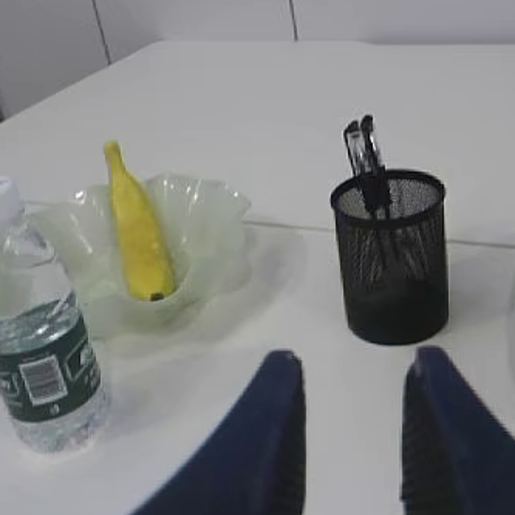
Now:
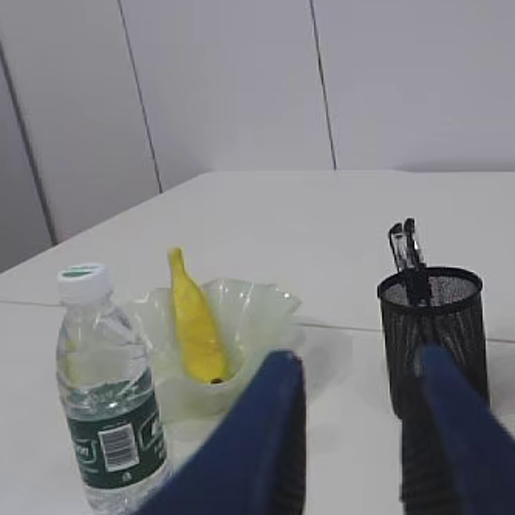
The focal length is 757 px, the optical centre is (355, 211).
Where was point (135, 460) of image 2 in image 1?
[63, 391]
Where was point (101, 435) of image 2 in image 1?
[22, 368]
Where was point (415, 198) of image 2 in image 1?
[376, 77]
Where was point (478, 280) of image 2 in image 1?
[440, 185]
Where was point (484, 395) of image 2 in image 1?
[446, 313]
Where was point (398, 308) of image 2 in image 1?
[354, 221]
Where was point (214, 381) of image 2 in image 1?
[154, 296]
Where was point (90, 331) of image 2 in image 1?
[0, 255]
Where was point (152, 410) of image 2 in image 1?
[79, 338]
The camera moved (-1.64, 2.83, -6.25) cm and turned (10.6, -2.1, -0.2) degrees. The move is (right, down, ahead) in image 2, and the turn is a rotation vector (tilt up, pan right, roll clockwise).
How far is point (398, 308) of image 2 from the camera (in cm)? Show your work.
Match in image 1: (354, 221)
Lens distortion: small
Without the rotation = (354, 221) rotated by (-10.6, 2.1, 0.2) degrees = (382, 363)
Shift in y = 363 - 308 = 55 px
Pixels from centre = 363 - 211 = 152 px
Depth = (focal length * move down - pixels from centre * move ahead) / shift = (757 * 2.83 - 152 * (-6.25)) / 55 = (2142.31 - (-950)) / 55 = 3092.31 / 55 = 56.2 cm
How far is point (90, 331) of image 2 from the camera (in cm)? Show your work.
Match in image 1: (0, 255)
Lens distortion: small
Without the rotation = (0, 255) rotated by (-10.6, 2.1, 0.2) degrees = (24, 396)
Shift in x = 24 - 90 = -66 px
Pixels from centre = 24 - 355 = -331 px
Depth = (focal length * move right - pixels from centre * move ahead) / shift = (757 * (-1.64) - (-331) * (-6.25)) / (-66) = (-1241.48 - 2068.75) / (-66) = -3310.23 / (-66) = 50.2 cm
